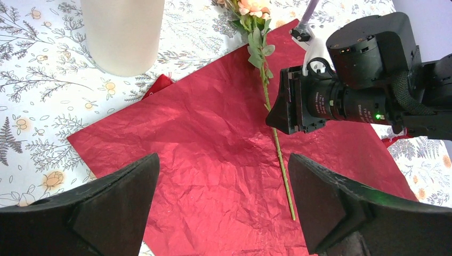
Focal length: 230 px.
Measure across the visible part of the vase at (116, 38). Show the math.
Real size: about 9.2 cm
Opposite edges: (86, 38), (159, 38)
Size in pixels = 159 - 86 = 73 px
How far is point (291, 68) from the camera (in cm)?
32.7
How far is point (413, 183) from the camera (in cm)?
57.6
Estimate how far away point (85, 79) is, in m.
0.331
